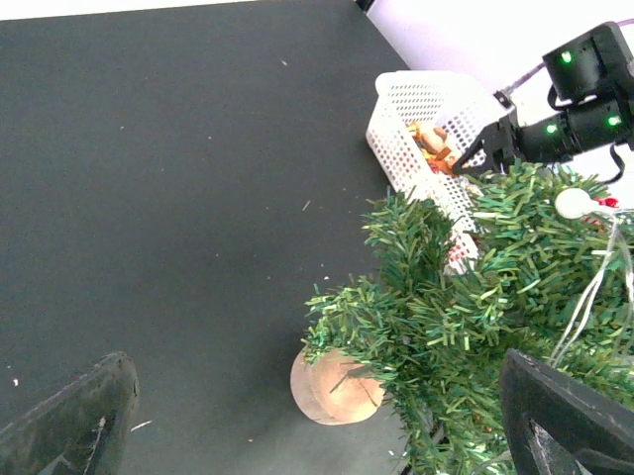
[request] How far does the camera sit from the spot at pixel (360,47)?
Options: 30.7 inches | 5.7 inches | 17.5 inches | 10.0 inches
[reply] 30.7 inches
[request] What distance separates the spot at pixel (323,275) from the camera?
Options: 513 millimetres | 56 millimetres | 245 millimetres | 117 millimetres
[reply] 513 millimetres
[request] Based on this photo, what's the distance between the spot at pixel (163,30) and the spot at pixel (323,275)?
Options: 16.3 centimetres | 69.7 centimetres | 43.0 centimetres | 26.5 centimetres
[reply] 43.0 centimetres
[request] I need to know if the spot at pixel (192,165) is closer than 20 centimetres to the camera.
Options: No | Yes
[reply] No
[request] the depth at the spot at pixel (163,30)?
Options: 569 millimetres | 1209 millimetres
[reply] 569 millimetres
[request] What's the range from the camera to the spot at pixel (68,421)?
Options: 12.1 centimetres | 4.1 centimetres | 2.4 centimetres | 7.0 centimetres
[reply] 7.0 centimetres
